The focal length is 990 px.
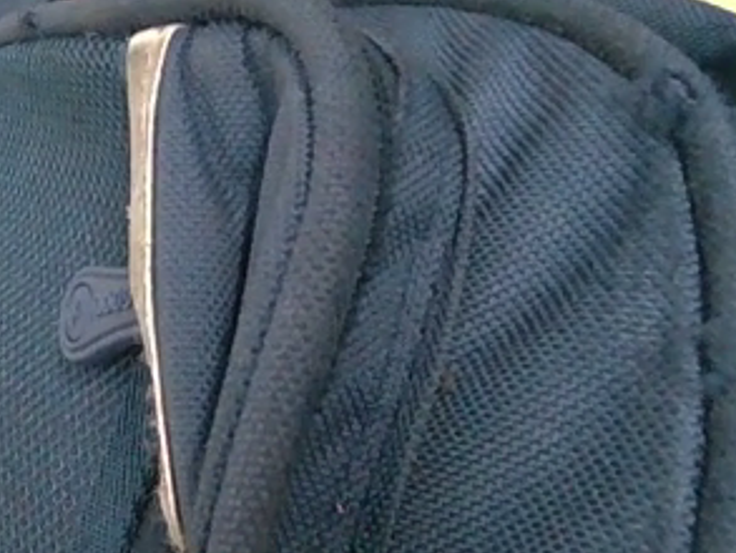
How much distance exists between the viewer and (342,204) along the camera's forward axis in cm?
8.8

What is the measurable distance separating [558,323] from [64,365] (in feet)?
0.196

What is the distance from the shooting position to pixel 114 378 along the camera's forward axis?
0.120 metres

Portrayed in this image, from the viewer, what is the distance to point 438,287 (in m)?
0.111

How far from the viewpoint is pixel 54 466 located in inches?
4.66

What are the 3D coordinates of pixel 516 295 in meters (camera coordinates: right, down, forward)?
(0.016, 0.002, 0.111)

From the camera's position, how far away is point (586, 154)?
0.389 feet

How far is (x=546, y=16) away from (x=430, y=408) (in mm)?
54

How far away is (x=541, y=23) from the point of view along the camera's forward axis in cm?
12.9

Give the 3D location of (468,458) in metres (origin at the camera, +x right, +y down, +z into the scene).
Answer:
(0.010, 0.019, 0.105)

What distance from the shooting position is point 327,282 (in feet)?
0.280

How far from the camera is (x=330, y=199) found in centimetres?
8.8

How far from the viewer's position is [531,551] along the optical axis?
10.1 centimetres

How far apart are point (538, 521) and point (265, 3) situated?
0.199 ft

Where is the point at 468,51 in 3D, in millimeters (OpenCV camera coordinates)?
(12, -28, 128)

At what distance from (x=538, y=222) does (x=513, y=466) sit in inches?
1.08

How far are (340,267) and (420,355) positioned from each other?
0.024m
